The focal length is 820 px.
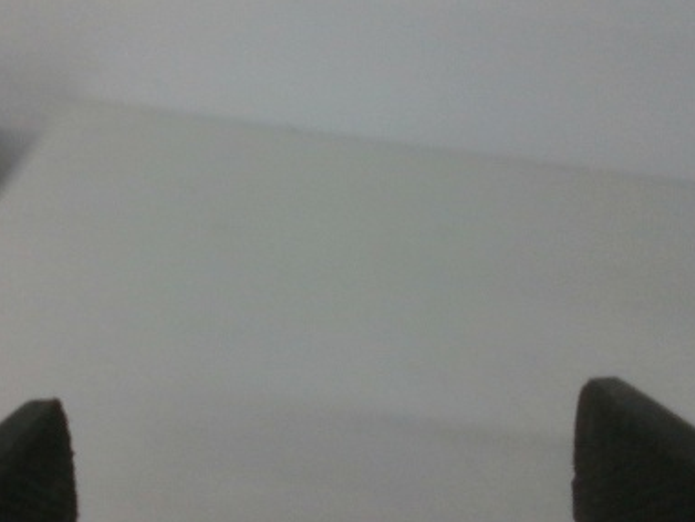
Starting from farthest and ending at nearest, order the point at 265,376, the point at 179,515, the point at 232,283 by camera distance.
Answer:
the point at 232,283, the point at 265,376, the point at 179,515

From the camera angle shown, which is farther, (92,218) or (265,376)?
(92,218)

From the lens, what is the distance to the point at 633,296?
1.636ft

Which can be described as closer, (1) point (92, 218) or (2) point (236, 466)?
(2) point (236, 466)

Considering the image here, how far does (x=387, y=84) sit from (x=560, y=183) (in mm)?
149

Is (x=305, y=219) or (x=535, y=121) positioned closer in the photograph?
(x=305, y=219)

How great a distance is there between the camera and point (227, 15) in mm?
603

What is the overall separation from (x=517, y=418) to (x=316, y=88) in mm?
328

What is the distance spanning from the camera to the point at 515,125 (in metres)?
0.645

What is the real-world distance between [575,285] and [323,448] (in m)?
0.209

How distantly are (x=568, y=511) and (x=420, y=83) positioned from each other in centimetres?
36.2

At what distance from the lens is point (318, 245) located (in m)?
0.505

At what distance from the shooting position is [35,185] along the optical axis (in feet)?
1.715

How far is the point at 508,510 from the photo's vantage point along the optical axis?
356 mm

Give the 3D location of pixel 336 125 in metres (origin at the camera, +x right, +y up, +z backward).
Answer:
(-0.009, 0.108, -0.650)

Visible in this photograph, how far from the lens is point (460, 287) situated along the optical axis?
1.597 feet

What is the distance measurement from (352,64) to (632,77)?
20.7 centimetres

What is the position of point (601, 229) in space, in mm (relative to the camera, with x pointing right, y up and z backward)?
(169, 22, -561)

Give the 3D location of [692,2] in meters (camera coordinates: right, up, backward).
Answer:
(0.242, 0.182, -0.590)

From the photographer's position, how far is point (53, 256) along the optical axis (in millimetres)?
461

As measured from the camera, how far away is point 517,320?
46.6 centimetres

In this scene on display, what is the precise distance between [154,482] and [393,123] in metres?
0.383

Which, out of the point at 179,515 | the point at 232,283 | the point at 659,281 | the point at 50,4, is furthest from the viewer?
the point at 50,4
